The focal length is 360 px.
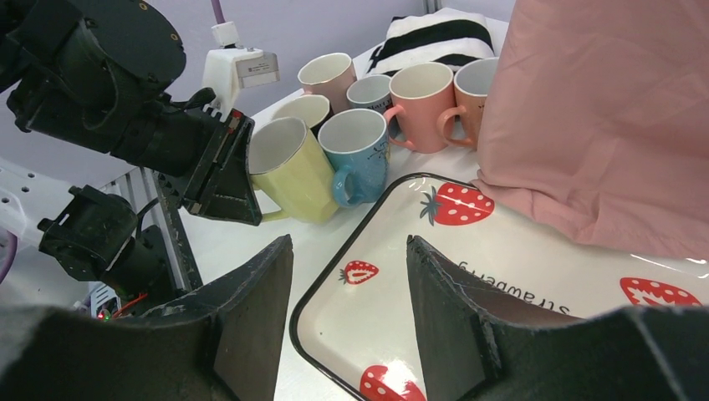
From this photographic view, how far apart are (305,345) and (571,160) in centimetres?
33.6

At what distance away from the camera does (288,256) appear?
14.0cm

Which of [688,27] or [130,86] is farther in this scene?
[688,27]

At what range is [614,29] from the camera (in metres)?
0.263

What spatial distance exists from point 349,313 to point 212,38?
22.16 inches

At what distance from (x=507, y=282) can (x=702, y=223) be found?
0.585 feet

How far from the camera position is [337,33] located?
78.2cm

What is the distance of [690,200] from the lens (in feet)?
1.154

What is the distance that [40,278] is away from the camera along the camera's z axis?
0.494 meters

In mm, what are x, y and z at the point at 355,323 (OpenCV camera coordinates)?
(3, 125, 371)

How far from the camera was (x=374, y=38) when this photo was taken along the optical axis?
833 millimetres

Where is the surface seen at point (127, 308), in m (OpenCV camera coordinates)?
(-0.291, 0.138, 0.463)

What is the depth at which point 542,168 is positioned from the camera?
37.4 centimetres

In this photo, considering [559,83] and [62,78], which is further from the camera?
[559,83]

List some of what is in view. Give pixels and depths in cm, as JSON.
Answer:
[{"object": "tray", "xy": [502, 259], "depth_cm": 37.3}, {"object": "blue mug", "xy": [359, 154], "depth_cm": 39.8}, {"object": "yellow mug", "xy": [293, 171], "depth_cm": 35.8}]

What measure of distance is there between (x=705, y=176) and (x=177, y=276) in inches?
23.63

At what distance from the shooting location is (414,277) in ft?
0.427

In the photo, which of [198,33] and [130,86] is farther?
[198,33]
